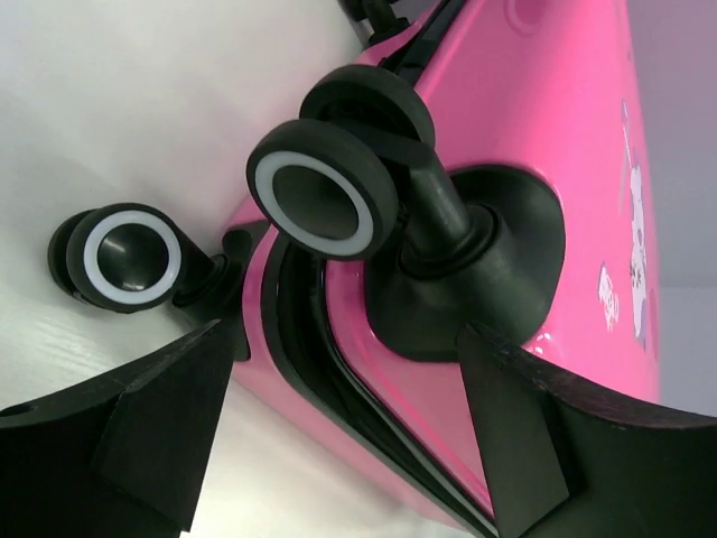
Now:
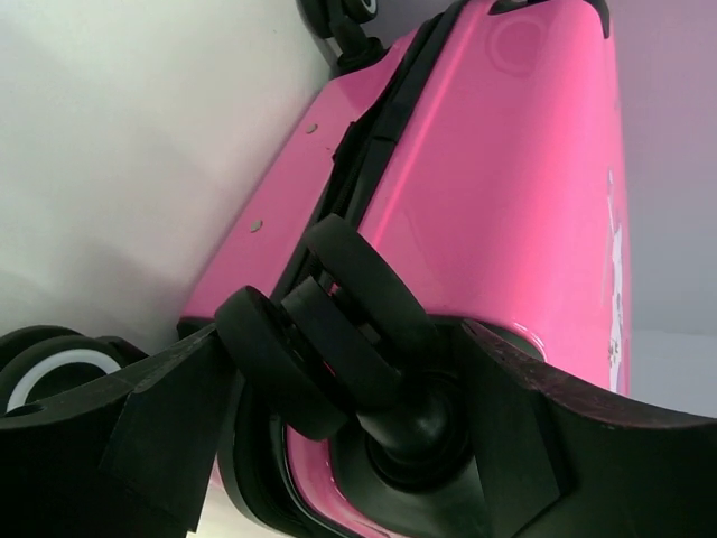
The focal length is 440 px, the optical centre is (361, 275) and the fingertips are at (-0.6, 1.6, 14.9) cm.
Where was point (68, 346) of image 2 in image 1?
[125, 208]
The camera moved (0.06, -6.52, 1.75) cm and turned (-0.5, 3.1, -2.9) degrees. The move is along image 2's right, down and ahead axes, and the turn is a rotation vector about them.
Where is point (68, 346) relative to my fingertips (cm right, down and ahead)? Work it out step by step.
In image 1: (125, 208)
Lens distortion: small
Corrected for the turn = (125, 208) rotated by (0.5, -3.1, 2.9) degrees = (97, 189)
Disparity in y = 189 - 346 = -157 px
Pixels from centre = 189 - 275 = -86 px
Depth = (focal length * move down - pixels from centre * move ahead) / disparity = (440 * (-6.52) - (-86) * 1.75) / (-157) = (-2868.8 - (-150.5)) / (-157) = -2718.3 / (-157) = 17.3 cm
Right of the camera ≈ -11.7 cm
Down from the camera ≈ 2.9 cm
Offset = (right, down, depth) - fingertips = (-11.7, 2.9, 17.3) - (-0.6, 1.6, 14.9) = (-11.1, 1.3, 2.4) cm
Between the fingers? no
